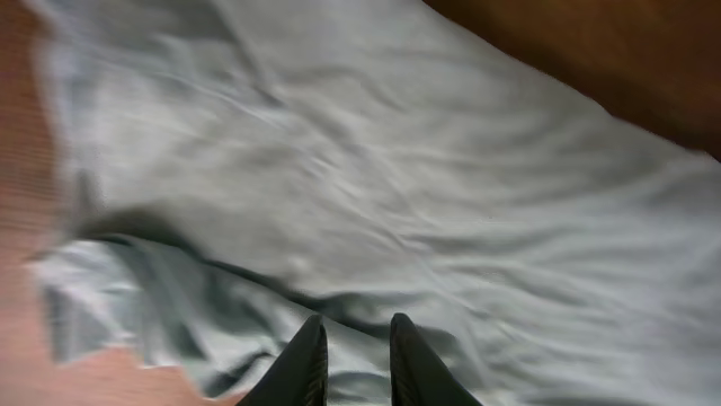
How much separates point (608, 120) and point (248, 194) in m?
0.136

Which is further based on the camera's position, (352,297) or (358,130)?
(352,297)

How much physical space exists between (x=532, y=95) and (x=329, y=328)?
4.92 inches

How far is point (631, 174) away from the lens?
0.390ft

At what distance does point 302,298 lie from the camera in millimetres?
167

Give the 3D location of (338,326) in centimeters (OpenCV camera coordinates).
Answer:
(-1.1, 5.6, 16.8)

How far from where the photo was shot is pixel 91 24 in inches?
5.08

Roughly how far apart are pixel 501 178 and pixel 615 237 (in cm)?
4.7

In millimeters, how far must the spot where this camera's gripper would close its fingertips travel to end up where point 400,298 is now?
73

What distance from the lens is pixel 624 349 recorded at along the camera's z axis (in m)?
0.165

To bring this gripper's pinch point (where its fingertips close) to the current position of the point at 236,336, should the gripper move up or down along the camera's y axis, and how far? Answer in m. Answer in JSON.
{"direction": "down", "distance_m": 0.026}

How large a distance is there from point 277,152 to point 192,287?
74 millimetres

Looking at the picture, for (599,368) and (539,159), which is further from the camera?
(599,368)

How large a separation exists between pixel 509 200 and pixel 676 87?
7.8cm

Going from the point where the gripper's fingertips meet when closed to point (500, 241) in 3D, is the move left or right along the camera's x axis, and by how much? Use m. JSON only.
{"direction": "right", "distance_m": 0.055}

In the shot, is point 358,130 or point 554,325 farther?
point 554,325

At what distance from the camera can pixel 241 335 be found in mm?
164

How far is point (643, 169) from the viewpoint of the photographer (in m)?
0.119

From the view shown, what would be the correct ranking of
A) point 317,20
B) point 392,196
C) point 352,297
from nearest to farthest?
point 317,20 < point 392,196 < point 352,297

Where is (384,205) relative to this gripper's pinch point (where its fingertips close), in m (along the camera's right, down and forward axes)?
(0.010, -0.033, 0.049)

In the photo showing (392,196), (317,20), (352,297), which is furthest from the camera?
(352,297)

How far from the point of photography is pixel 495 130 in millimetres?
116

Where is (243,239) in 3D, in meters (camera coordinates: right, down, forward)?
(-0.051, 0.016, 0.160)

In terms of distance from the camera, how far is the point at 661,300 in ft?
0.475

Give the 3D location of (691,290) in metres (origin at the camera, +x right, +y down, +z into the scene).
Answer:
(0.127, 0.033, 0.140)

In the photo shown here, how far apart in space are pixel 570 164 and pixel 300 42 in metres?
0.097

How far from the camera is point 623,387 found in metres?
0.180
